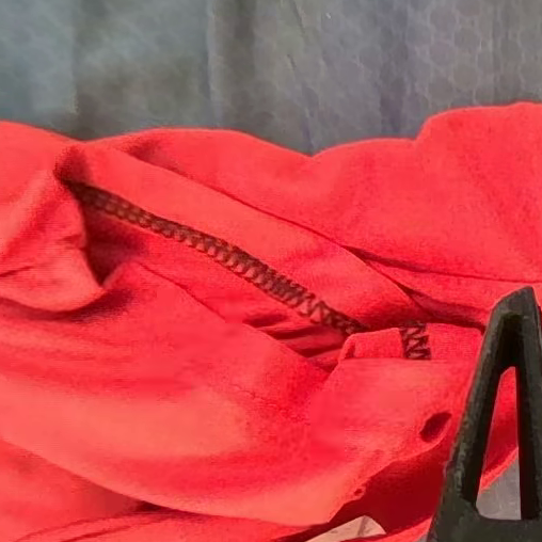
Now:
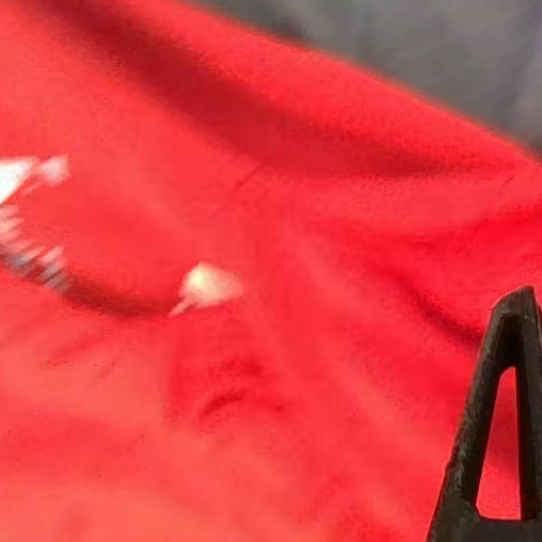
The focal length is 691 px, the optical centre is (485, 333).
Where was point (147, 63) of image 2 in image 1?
out of view
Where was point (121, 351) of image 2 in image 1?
out of view
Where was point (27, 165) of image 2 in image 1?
out of view
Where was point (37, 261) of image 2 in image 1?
out of view
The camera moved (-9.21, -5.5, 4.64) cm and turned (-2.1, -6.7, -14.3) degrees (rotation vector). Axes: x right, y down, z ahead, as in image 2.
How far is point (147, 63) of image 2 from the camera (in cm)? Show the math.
Match in image 1: out of view, so can't triangulate
Depth ≈ 16.3 cm
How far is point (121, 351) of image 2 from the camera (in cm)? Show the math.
Match in image 1: out of view, so can't triangulate
Depth ≈ 17.3 cm
